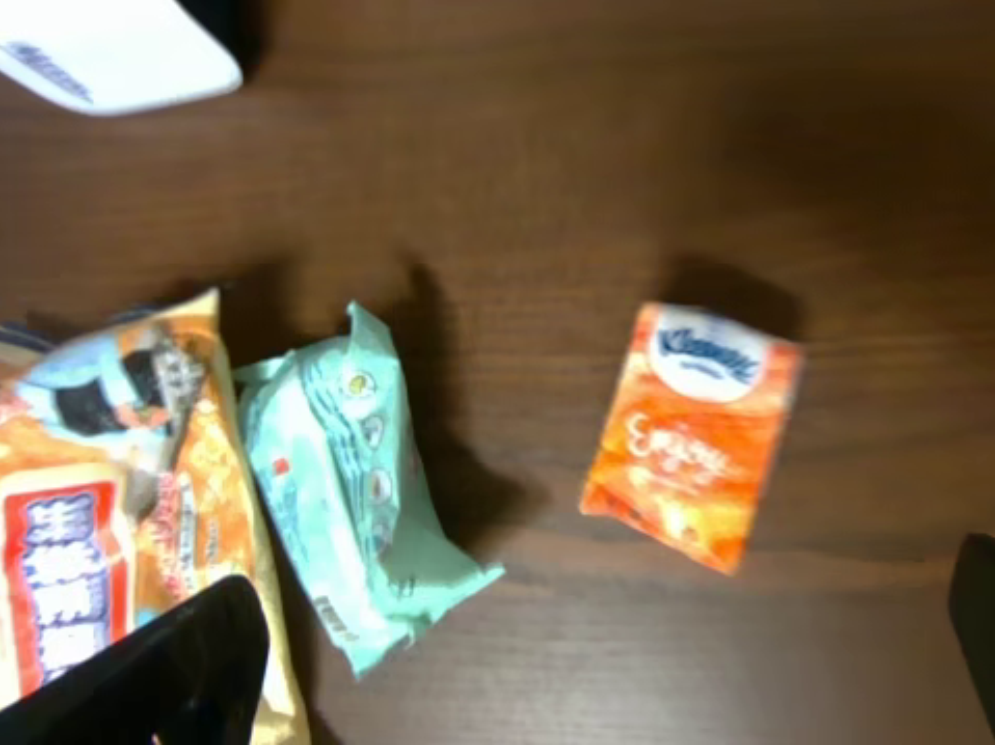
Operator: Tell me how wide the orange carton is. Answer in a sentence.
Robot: The physical width of the orange carton comes out to 0.052 m.
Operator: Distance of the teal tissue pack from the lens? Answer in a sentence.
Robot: From the viewpoint of this photo, the teal tissue pack is 0.208 m away.
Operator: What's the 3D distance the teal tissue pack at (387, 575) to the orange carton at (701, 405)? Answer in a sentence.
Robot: Measured point to point, the teal tissue pack at (387, 575) and the orange carton at (701, 405) are 0.110 m apart.
